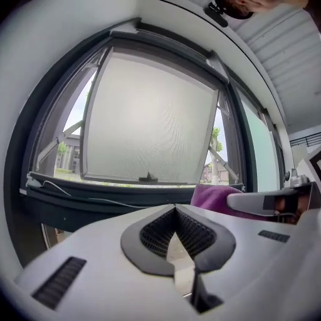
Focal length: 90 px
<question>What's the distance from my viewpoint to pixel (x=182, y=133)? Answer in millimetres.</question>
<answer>570</answer>
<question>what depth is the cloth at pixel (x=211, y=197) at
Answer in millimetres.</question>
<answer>147</answer>
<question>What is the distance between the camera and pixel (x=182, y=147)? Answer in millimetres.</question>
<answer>586</answer>
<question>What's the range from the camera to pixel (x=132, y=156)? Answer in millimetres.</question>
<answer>525</answer>
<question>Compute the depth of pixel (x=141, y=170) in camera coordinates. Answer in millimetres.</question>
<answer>551</answer>
